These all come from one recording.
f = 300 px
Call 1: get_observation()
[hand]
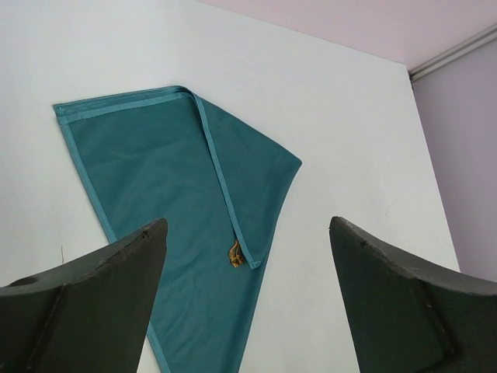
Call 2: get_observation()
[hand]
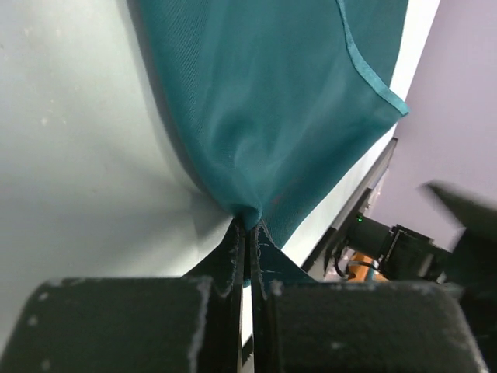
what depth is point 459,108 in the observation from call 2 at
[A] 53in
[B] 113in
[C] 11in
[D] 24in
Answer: D
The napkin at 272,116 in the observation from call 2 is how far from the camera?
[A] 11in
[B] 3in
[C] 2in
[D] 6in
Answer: D
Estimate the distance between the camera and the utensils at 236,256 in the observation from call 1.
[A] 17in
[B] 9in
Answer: A
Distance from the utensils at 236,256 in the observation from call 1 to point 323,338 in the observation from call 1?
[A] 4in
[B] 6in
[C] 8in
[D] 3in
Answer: C
